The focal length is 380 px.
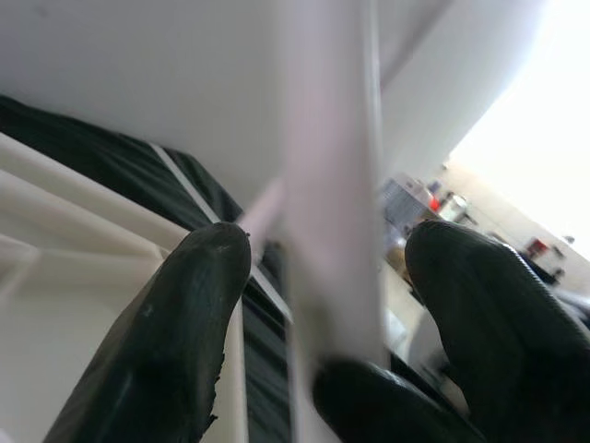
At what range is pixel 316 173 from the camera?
10.9 centimetres

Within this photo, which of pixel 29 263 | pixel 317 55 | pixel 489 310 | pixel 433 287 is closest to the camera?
pixel 489 310

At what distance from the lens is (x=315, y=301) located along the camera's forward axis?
0.102 metres

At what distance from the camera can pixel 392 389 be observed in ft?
0.267

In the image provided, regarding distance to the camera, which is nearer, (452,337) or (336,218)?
(452,337)

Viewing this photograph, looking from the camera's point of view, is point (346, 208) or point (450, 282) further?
point (346, 208)

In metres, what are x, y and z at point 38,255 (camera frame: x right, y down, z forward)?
(-0.199, 0.028, 0.283)

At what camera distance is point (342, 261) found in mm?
103

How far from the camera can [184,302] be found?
2.57 inches

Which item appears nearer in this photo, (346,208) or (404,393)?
(404,393)

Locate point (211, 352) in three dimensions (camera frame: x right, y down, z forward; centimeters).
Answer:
(-1.7, 2.6, 7.1)

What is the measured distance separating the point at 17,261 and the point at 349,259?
273 millimetres

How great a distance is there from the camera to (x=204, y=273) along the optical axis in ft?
0.237

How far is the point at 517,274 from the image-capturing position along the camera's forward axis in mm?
65

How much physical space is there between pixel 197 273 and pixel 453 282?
0.166ft

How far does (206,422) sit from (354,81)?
3.84 inches

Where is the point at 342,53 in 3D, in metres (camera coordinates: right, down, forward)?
(0.014, -0.051, 0.114)

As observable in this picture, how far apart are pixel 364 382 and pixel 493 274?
4.0 cm

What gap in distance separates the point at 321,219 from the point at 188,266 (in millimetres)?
45

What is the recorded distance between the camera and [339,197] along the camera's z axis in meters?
0.107

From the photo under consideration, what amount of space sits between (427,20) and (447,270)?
2.972ft

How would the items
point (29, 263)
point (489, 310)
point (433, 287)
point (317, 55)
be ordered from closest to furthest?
point (489, 310) → point (433, 287) → point (317, 55) → point (29, 263)

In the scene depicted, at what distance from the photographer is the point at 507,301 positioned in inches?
2.42
